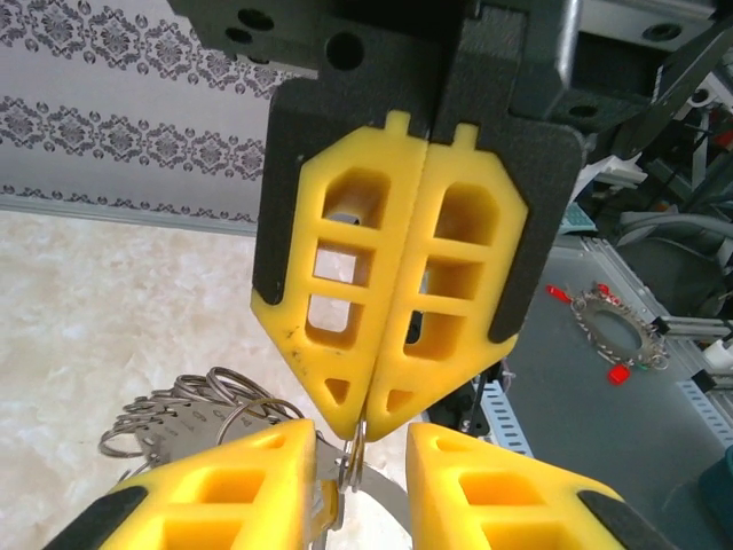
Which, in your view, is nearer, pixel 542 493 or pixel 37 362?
pixel 542 493

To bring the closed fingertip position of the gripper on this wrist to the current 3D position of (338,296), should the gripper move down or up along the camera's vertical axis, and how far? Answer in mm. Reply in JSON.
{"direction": "up", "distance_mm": 31}

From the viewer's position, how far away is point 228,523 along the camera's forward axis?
59 mm

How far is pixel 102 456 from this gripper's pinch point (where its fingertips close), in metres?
0.398

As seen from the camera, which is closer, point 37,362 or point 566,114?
point 566,114

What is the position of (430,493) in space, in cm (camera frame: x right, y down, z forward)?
(1.1, 3.2, 6.8)

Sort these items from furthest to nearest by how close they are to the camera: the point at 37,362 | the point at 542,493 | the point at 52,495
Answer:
the point at 37,362 > the point at 52,495 > the point at 542,493

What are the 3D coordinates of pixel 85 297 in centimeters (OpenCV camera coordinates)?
(-31.1, 2.1, 50.8)

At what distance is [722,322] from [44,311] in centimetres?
108.6

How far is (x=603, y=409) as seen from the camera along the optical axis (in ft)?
2.031

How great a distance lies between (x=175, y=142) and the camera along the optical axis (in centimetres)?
63.9

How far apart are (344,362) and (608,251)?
1.035 metres

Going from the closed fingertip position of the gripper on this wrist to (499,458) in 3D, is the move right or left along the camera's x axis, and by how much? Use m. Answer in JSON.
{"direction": "right", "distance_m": 0.022}

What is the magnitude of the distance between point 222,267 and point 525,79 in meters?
0.574

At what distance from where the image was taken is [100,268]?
0.543m

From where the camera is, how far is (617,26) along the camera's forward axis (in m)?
0.083

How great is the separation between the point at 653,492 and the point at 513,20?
0.653 metres

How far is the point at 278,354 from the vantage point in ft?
1.733

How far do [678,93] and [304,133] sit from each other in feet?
0.980

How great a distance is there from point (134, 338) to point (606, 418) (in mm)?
607

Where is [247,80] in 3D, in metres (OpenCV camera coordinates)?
(-0.148, -0.264, 0.598)

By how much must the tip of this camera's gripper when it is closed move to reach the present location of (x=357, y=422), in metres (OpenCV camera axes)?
(-0.001, -0.005, 0.000)

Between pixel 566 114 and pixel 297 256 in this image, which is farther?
pixel 566 114

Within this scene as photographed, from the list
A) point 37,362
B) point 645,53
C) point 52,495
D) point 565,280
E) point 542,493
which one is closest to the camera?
point 542,493

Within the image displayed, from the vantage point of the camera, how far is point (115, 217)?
2.094 feet

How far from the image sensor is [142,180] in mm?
669

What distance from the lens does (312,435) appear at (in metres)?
0.089
